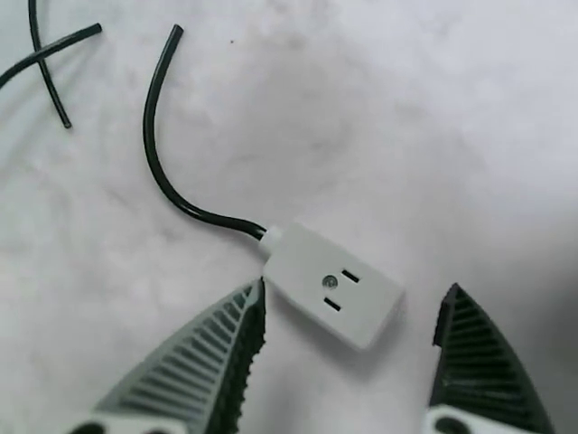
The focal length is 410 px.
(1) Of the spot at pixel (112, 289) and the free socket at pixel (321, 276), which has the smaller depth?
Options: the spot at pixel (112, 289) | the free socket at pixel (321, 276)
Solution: the free socket at pixel (321, 276)
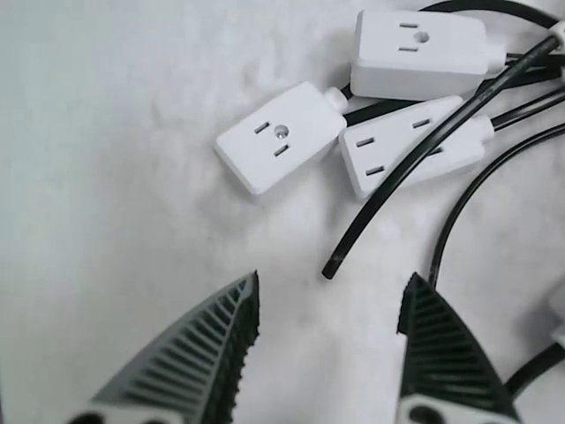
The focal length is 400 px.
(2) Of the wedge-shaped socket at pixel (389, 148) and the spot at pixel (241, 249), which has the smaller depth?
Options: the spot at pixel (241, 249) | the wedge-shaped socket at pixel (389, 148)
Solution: the wedge-shaped socket at pixel (389, 148)
